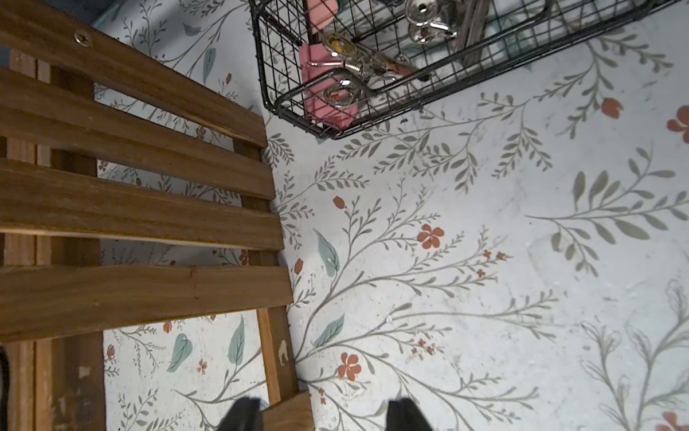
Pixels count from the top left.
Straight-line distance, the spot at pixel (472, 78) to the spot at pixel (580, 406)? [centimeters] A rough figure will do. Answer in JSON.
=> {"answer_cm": 17}
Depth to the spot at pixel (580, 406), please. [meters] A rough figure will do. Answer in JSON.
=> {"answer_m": 0.19}
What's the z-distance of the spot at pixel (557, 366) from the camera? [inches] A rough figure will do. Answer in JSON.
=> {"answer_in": 8}
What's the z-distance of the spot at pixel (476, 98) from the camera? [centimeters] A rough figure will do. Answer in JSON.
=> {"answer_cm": 23}
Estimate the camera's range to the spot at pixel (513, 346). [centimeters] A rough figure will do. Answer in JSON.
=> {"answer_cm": 21}
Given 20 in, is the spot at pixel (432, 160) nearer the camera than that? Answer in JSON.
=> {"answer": true}
